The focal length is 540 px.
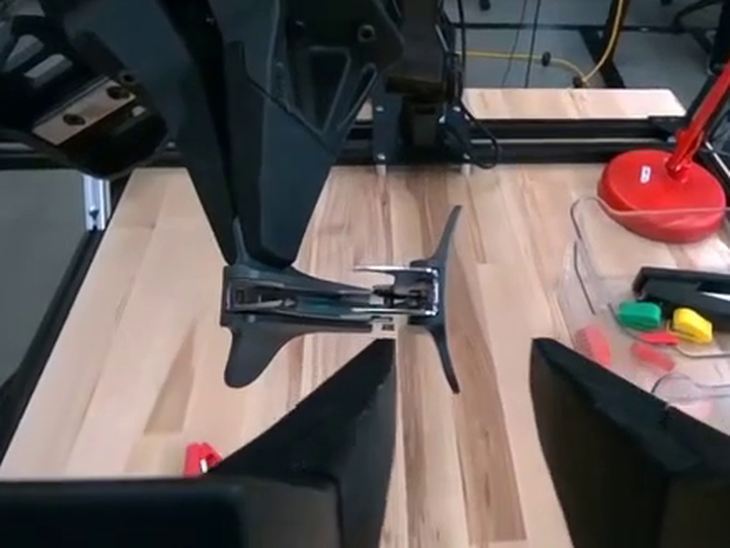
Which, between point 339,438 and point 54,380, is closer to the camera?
point 339,438

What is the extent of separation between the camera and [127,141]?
21.0 centimetres

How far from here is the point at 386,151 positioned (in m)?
0.691

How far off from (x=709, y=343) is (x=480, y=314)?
0.744 ft

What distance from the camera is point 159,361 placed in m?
0.517

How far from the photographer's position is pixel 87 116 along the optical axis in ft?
0.620

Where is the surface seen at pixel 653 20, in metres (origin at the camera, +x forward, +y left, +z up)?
(2.913, -1.661, 1.456)

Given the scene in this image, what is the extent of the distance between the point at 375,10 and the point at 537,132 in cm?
64.0

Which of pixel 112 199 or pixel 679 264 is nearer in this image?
pixel 679 264

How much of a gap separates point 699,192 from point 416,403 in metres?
0.436

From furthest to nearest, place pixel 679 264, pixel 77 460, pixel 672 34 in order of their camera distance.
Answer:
pixel 672 34
pixel 679 264
pixel 77 460

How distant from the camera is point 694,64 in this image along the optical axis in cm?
259.0

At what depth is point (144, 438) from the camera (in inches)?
18.41

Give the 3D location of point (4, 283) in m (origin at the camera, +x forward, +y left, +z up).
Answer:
(0.625, 0.391, -0.010)

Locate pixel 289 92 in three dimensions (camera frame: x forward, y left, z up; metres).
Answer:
(0.133, 0.018, 0.044)

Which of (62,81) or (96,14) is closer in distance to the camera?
(96,14)

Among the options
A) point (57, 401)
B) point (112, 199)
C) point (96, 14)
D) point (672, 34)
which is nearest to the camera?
point (96, 14)

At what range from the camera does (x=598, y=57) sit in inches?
105.31

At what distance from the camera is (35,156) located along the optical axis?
0.701 m

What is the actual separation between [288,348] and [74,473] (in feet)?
0.634

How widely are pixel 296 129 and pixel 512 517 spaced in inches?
14.90

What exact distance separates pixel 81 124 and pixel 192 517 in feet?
0.623

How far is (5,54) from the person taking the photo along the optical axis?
16.7cm
